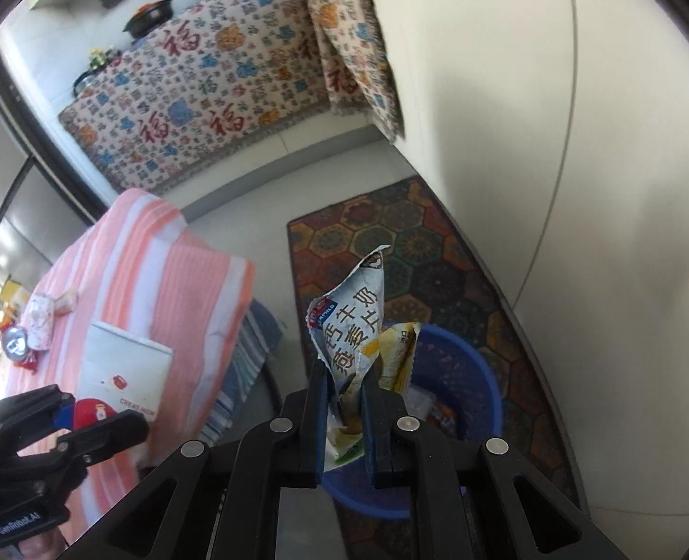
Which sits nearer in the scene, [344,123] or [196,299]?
[196,299]

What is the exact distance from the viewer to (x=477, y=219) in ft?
1.70

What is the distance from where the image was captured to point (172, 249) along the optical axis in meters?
0.29

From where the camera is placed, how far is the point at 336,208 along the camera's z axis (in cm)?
92.5

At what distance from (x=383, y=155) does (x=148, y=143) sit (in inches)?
34.88

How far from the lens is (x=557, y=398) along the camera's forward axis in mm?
358

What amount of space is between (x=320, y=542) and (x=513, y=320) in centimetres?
62.8

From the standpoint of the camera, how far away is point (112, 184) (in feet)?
2.74

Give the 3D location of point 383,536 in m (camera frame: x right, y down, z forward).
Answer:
(0.077, 0.484, 0.385)

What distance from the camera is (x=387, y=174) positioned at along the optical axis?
96.0 cm

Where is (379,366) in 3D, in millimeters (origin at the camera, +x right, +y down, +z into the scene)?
(13, 32, 104)

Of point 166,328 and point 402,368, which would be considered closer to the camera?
point 402,368

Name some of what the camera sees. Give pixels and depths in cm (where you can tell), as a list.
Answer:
- crushed can (14, 345)
- snack wrapper (352, 330): 10.4 cm

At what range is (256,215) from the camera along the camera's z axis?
3.390 ft

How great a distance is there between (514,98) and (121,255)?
20.13 inches

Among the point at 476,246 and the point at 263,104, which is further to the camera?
the point at 263,104

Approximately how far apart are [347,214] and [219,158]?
1.771 feet

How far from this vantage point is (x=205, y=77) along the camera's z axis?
0.68 m
